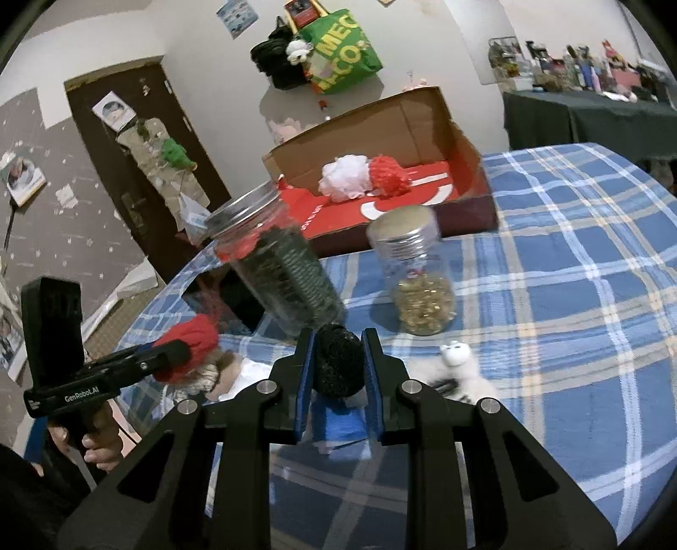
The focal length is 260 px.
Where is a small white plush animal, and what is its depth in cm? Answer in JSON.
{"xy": [299, 48], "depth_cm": 83.6}
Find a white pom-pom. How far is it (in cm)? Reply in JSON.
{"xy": [344, 180], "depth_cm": 40.6}
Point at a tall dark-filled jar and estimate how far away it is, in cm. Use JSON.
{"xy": [254, 232], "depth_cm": 15.5}
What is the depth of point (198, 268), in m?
0.541
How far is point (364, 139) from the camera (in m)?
0.433
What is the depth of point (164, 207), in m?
1.266
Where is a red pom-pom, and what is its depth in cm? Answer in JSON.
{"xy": [389, 176], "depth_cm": 34.6}
